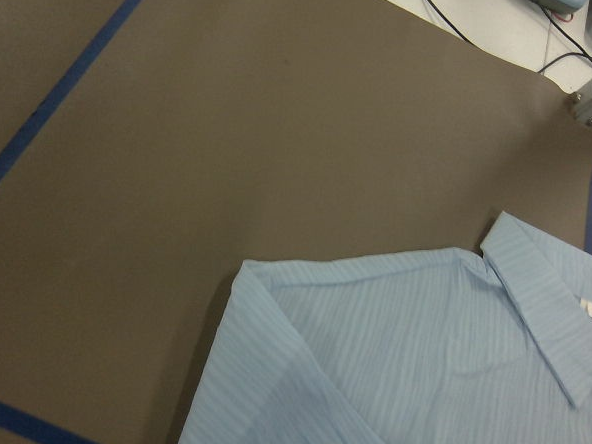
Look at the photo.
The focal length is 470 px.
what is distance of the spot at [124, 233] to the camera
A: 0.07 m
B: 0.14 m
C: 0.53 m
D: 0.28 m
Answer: D
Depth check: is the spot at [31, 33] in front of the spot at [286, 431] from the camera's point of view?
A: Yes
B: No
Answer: B
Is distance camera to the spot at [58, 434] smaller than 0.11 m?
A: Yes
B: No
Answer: B
